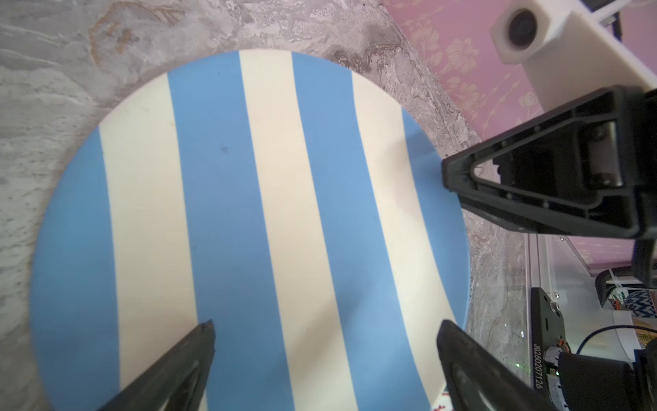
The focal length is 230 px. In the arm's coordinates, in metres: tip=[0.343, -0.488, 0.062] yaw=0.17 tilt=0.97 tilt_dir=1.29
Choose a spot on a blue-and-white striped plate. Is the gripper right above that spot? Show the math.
Blue-and-white striped plate: pixel (249, 213)
Where the gripper would land: (302, 330)
Gap right in the image: about -0.030 m
Gap up in the image: about 0.050 m
Image right, in the arm's axes = (cos(yaw), sin(yaw)) = (cos(0.17), sin(0.17)) = (0.986, 0.169)
Image up, in the arm's axes = (-sin(yaw), cos(yaw)) = (-0.169, 0.986)
Move = gap right * image right + gap up * image up = -0.030 * (0.986, 0.169) + 0.050 * (-0.169, 0.986) = (-0.038, 0.044) m
Target = tip + move = (0.343, -0.488) + (-0.038, 0.044) = (0.305, -0.444) m
Length of the move = sqrt((-0.038)^2 + 0.044^2) = 0.058 m
Lined up (within 0.02 m)? 0.058 >= 0.02, so no
